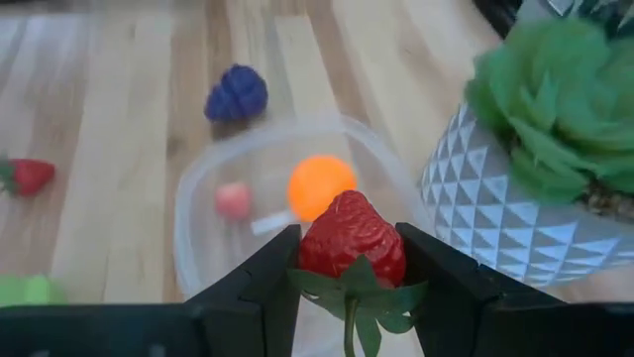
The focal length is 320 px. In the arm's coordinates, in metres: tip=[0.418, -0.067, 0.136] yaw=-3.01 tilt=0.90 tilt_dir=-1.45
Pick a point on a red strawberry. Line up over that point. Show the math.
Red strawberry: at (352, 238)
Spot straight below the gripper: (348, 235)
Error right in the picture ≈ -0.002 m
Error up in the picture ≈ -0.010 m
Picture right, in the arm's axes = (cos(yaw), sin(yaw)) = (cos(-3.01), sin(-3.01)) = (-0.991, -0.131)
Picture up, in the arm's axes = (-sin(yaw), cos(yaw)) = (0.131, -0.991)
Move = error right · picture right + error up · picture up = -0.002 · (-0.991, -0.131) + (-0.010) · (0.131, -0.991) = (0.001, 0.010) m
New position = tip + move = (0.418, -0.067) + (0.001, 0.010) = (0.419, -0.057) m
Distance to move = √(0.001² + 0.010²) = 0.010 m
Already lined up (within 0.02 m)? 0.010 < 0.02, so yes
